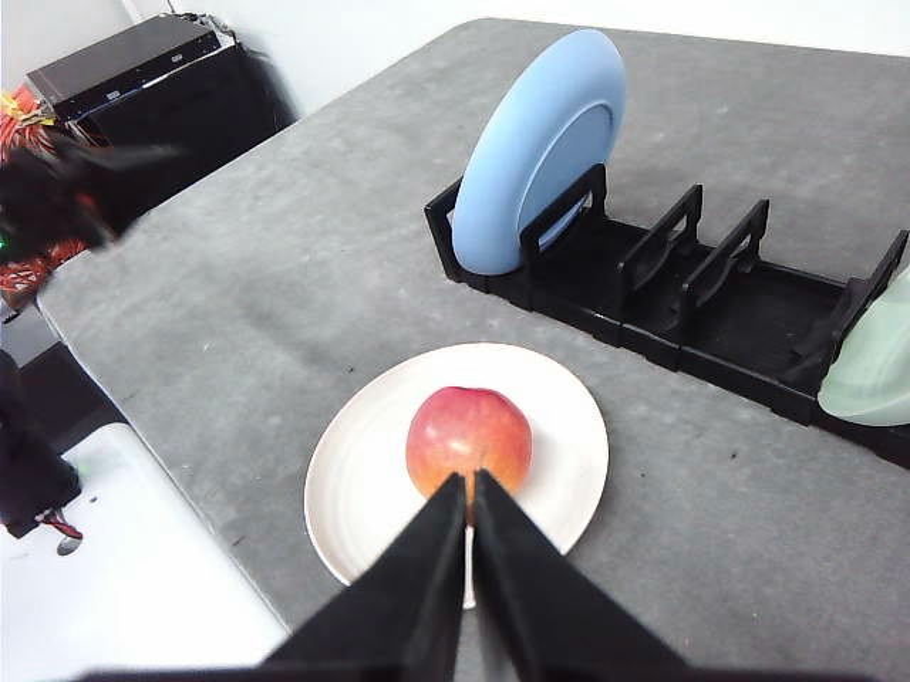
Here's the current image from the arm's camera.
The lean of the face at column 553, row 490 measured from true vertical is 75 degrees.
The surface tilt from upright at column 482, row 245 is 17 degrees.
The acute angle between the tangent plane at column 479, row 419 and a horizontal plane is 24 degrees.
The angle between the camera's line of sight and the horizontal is 43 degrees.
